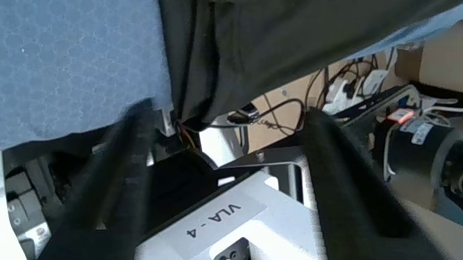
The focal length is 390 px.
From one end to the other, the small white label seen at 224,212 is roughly 9.3 centimetres.
